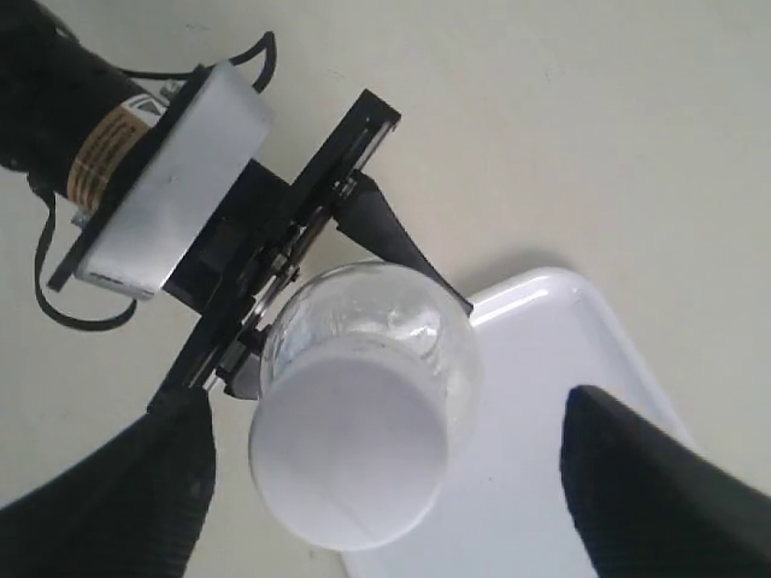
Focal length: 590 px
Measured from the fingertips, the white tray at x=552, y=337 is twenty-five centimetres away.
